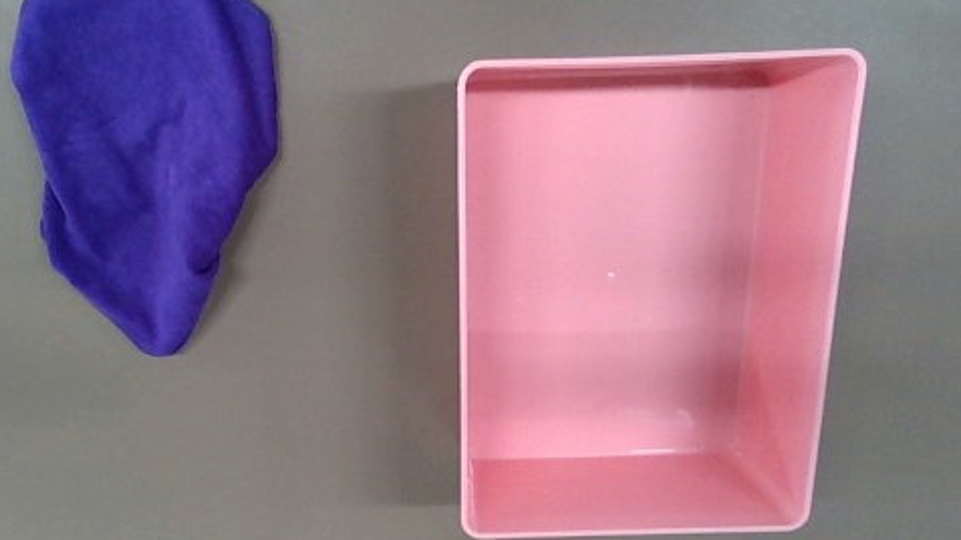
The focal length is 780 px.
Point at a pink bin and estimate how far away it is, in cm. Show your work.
Position in the image: (655, 202)
Edges: (459, 296), (834, 292)
Size in pixels = sqrt((834 - 459)^2 + (296 - 292)^2) = 375 px
True size ≈ 25.0 cm
Distance from the camera = focal length * true size / size in pixels = 780 * 25.0 / 375 = 52.0 cm
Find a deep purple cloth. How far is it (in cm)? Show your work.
Position in the image: (146, 73)
Edges: (13, 68), (254, 181)
Size in pixels = sqrt((254 - 13)^2 + (181 - 68)^2) = 266 px
True size ≈ 18.6 cm
Distance from the camera = focal length * true size / size in pixels = 780 * 18.6 / 266 = 54.5 cm
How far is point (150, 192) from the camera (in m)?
0.58
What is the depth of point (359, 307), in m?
0.60
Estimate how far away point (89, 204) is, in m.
0.58
